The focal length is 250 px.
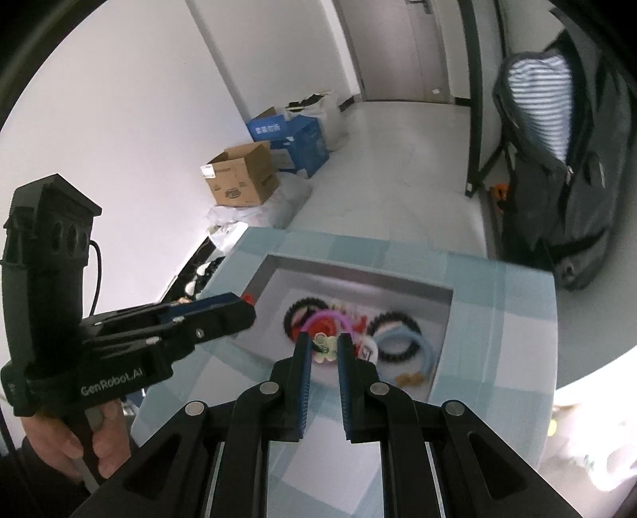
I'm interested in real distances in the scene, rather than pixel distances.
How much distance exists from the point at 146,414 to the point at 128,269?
805 millimetres

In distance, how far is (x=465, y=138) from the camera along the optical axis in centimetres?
116.0

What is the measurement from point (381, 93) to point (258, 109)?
4.525ft

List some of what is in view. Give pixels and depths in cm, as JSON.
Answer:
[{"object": "grey cardboard box", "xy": [438, 297], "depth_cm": 18.5}, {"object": "pale floral earring", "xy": [325, 346], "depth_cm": 12.4}]

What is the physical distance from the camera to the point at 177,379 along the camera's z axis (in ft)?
0.83

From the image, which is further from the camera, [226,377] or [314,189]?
[314,189]

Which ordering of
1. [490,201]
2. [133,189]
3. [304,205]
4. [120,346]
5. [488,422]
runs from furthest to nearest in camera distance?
[304,205] → [490,201] → [133,189] → [488,422] → [120,346]

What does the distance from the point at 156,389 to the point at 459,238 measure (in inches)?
36.41

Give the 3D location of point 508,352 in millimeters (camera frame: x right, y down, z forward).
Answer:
(171, 71, 175)

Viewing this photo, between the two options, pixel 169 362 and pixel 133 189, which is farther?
pixel 133 189

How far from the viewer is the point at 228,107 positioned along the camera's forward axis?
92.5cm

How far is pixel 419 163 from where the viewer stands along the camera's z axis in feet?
3.59

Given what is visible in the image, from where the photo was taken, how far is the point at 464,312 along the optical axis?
215 mm

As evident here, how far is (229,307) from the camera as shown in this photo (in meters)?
0.14

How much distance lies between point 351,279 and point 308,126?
116.6cm

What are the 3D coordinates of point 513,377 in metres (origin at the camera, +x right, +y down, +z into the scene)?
(0.170, 0.092, 0.160)

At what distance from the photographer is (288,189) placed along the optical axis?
3.402 feet

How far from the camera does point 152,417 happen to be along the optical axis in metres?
0.22
